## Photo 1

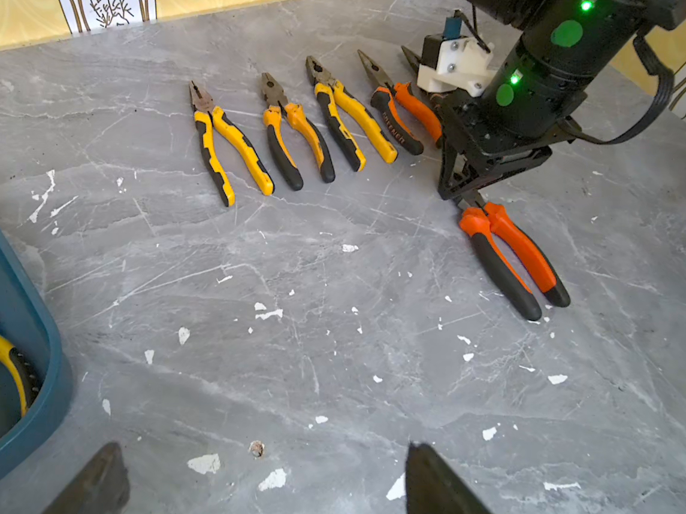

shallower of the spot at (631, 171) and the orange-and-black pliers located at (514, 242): orange-and-black pliers located at (514, 242)
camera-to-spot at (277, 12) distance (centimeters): 56.3
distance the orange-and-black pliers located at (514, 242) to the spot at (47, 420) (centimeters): 39.8
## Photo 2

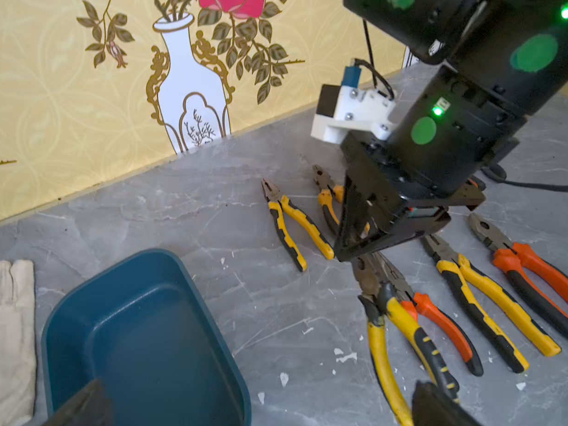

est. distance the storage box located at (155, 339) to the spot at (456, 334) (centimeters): 33.8
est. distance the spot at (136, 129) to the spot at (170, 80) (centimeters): 10.7
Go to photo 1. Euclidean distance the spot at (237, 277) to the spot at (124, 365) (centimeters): 11.2
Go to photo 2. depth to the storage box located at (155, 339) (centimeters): 35.9
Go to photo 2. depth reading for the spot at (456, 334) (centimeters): 34.0
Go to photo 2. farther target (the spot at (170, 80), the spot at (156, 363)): spot at (170, 80)
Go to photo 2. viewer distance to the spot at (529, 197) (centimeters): 46.8
